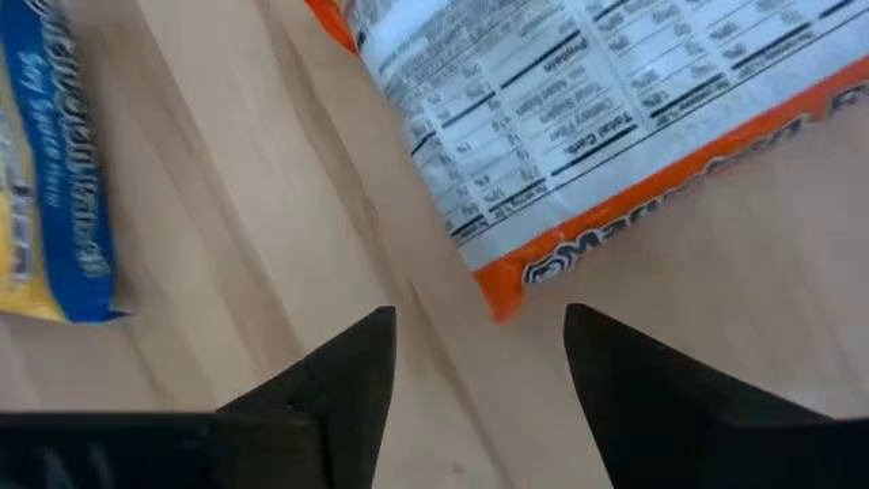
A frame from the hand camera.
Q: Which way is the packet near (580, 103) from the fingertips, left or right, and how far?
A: 1.9cm to the right
